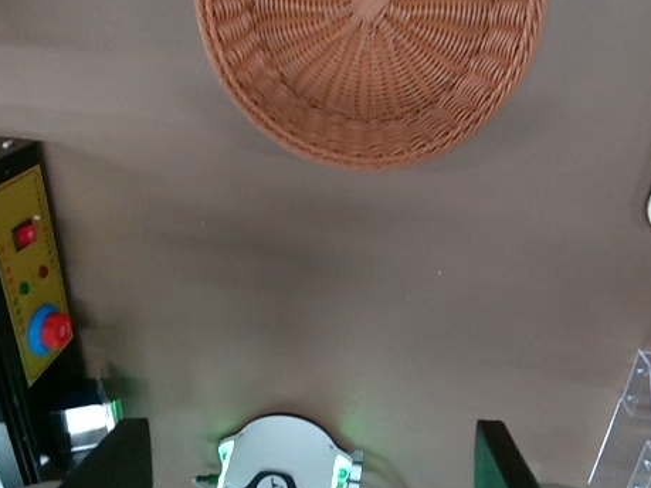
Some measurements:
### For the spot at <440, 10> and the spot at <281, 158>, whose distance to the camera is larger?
spot at <281, 158>

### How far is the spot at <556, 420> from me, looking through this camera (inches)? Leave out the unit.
27.3

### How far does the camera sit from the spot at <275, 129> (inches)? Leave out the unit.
20.2

